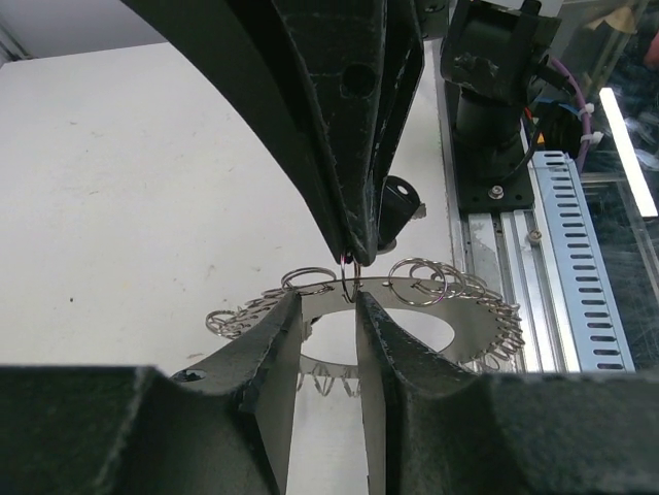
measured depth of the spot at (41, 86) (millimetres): 620
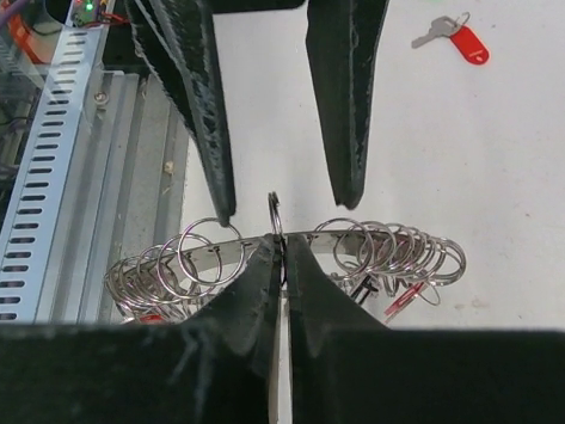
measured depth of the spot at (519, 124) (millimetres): 372
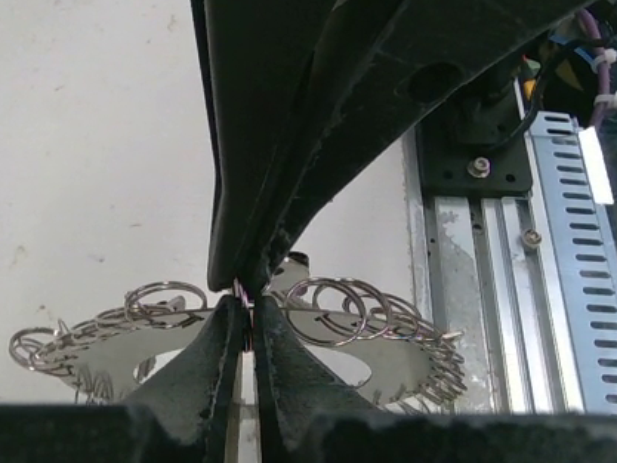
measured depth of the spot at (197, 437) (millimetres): 68
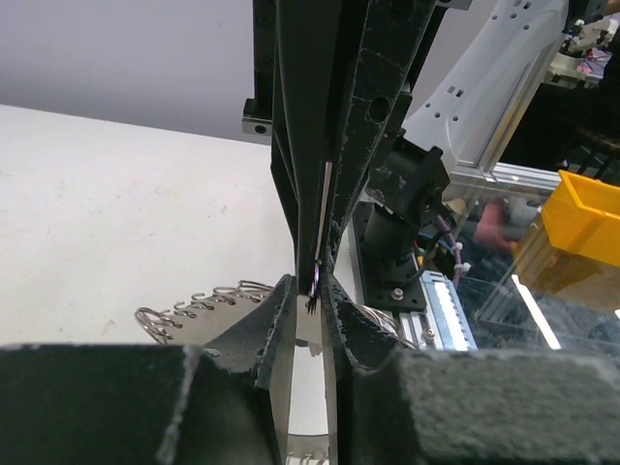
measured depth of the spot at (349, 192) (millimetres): 149
